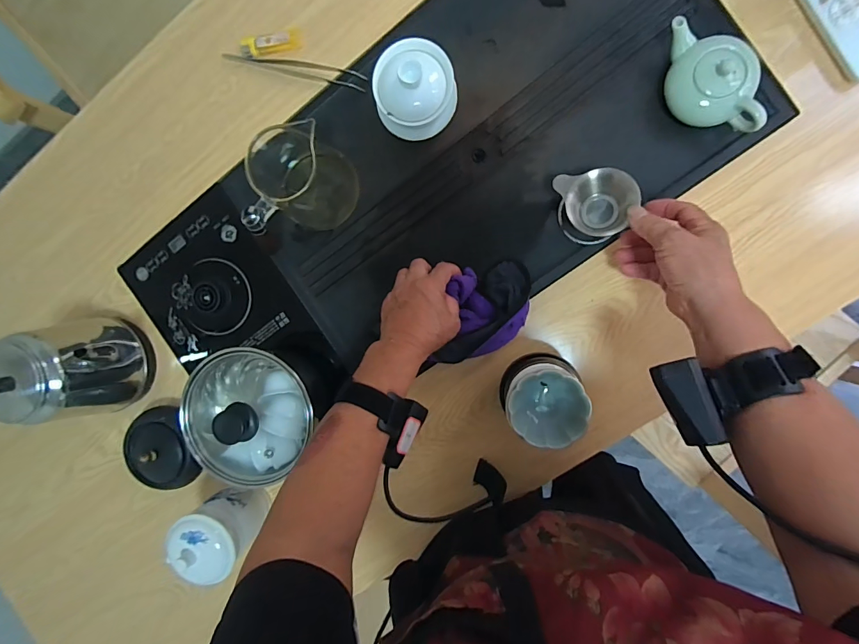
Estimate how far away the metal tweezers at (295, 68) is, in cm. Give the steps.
Opposite edges: (222, 54), (367, 90)
Actual size parallel to the image plane: about 18.9 cm
Size in the image = sqrt((367 - 222)^2 + (90 - 54)^2) = 149 px
Focal length: about 400 px
Depth = focal length * actual size / size in the image = 400 * 18.9 / 149 = 50.7 cm
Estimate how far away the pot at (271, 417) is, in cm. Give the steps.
Opposite edges: (180, 403), (332, 403)
Actual size parallel to the image plane: about 18.8 cm
Size in the image = 332 - 180 = 152 px
Depth = focal length * actual size / size in the image = 400 * 18.8 / 152 = 49.5 cm
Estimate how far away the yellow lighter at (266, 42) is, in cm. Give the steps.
Opposite edges: (240, 50), (300, 39)
Actual size parallel to the image plane: about 7.7 cm
Size in the image = sqrt((300 - 240)^2 + (50 - 39)^2) = 61 px
Depth = focal length * actual size / size in the image = 400 * 7.7 / 61 = 50.5 cm
